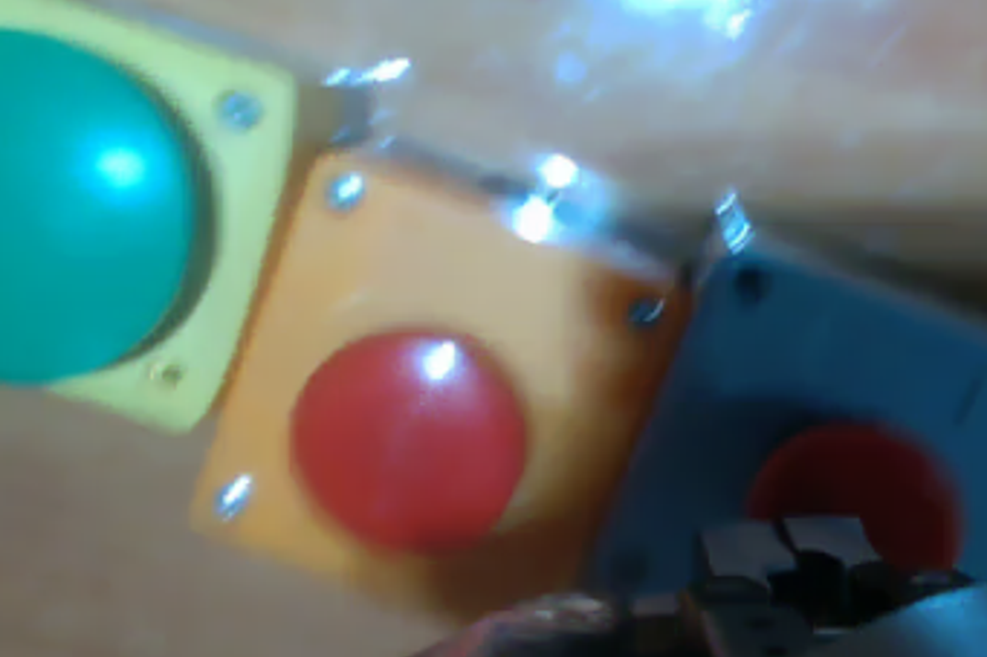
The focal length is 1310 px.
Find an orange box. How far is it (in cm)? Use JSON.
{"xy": [539, 325], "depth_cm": 23.9}
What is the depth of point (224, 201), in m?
0.24
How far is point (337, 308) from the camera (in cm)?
24.2
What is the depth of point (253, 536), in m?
0.25
